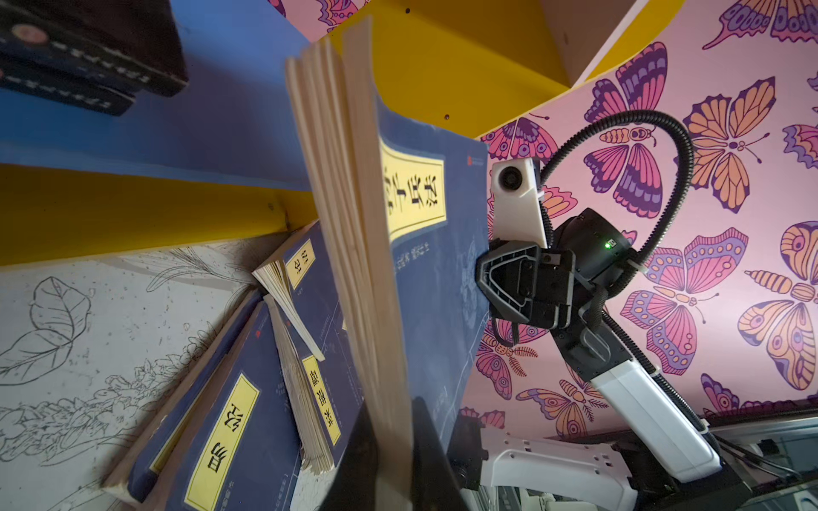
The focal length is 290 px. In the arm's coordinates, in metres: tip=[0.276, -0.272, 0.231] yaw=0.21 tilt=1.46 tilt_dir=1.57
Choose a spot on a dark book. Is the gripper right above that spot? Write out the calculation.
Dark book: pixel (112, 43)
Where the gripper would land: (47, 502)
Offset right in the picture ~ -0.121 m (measured parallel to the ground, though from here the point appears right of the landing spot)
Offset up in the picture ~ 0.077 m
Picture right, in the arm's axes = (cos(yaw), sin(yaw)) = (cos(0.21), sin(0.21)) = (0.978, 0.208)
Picture up, in the arm's axes = (-sin(yaw), cos(yaw)) = (-0.208, 0.978)
Move = offset right * picture right + offset up * picture up = -0.121 * (0.978, 0.208) + 0.077 * (-0.208, 0.978) = (-0.134, 0.050) m
Target = tip + move = (0.276, -0.272) + (-0.134, 0.050) = (0.142, -0.222) m
Length of the move = sqrt((-0.134)**2 + 0.050**2) = 0.143 m
Lined up (within 0.02 m)? 0.143 >= 0.02, so no
